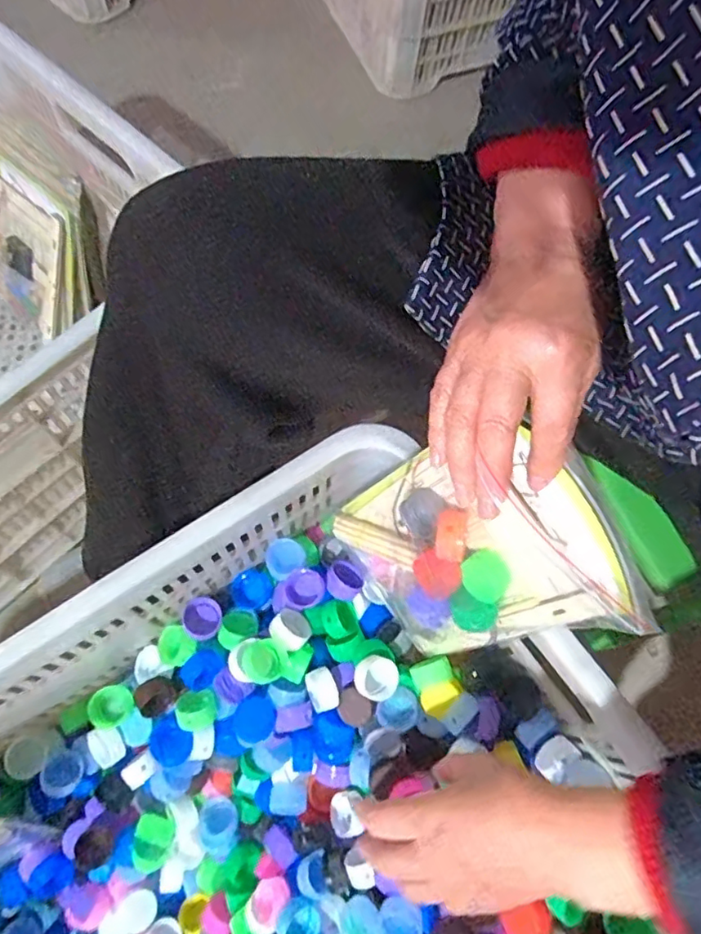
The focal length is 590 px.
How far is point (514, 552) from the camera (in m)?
0.374
